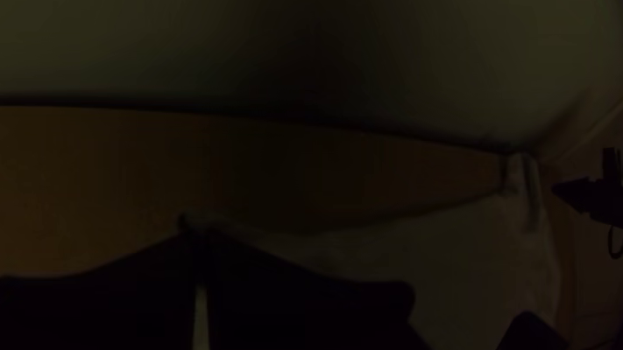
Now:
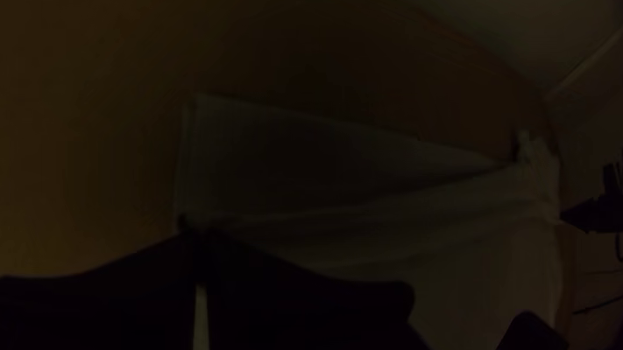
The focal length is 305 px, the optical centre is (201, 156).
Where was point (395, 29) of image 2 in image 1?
[439, 217]
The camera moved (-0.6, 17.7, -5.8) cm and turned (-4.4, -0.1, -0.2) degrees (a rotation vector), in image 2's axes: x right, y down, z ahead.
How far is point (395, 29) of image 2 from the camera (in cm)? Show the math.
Match in image 1: (439, 217)
Lens distortion: too large to triangulate
Estimated depth ≈ 25.9 cm
